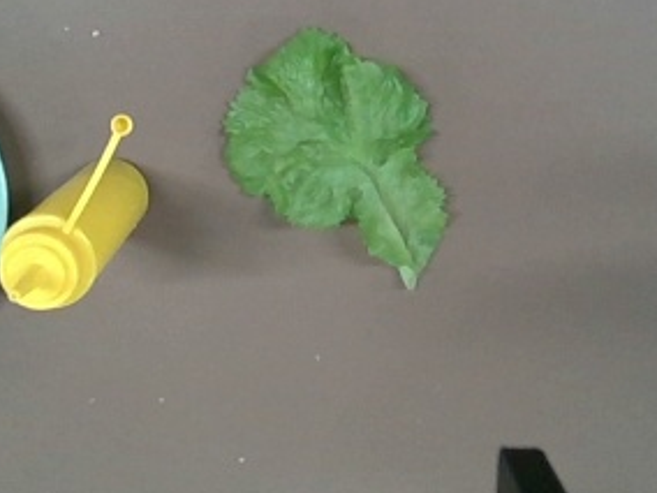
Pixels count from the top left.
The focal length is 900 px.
Q: If a grasp were aimed at the exact centre of this view, on which side of the gripper would the yellow squeeze bottle at (61, 244) be, left or right?
A: Left
Q: To place a cup beside the lettuce leaf on the side away from the yellow squeeze bottle at (61, 244), should it go right or left of the lettuce leaf in the image?
A: Right
Q: If you swept your eyes up from the bottom edge of the picture, which of the lettuce leaf or the yellow squeeze bottle at (61, 244) would you come to first?
A: The yellow squeeze bottle
